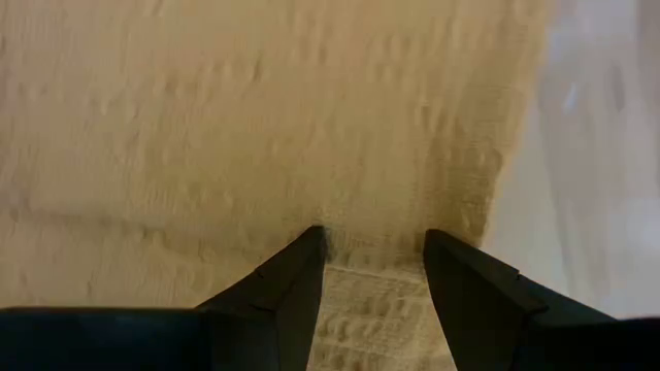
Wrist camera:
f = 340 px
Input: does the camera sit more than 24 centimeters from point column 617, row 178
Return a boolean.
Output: false
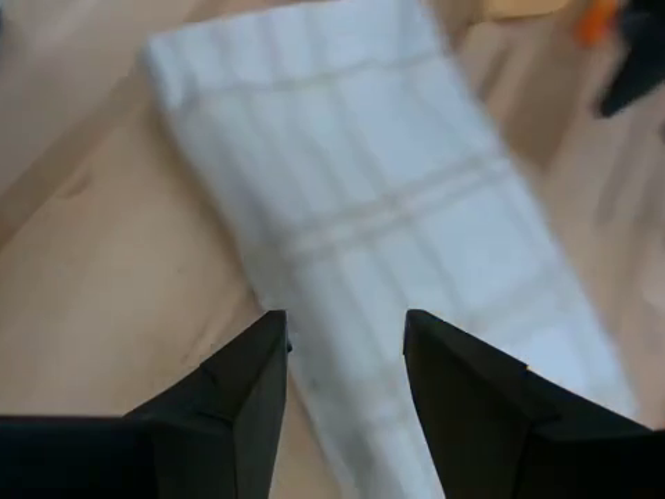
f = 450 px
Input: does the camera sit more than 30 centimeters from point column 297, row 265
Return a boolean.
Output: false
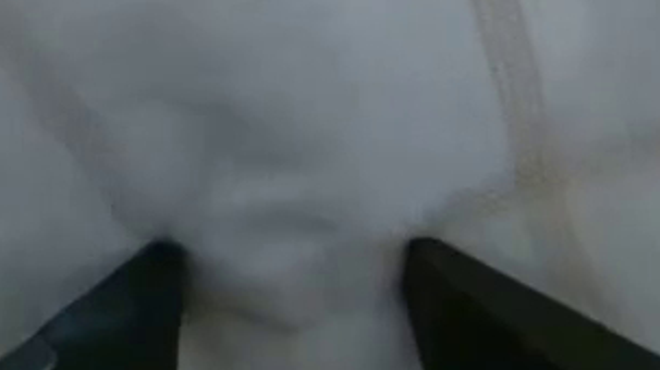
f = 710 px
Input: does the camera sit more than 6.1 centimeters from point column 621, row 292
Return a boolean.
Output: true
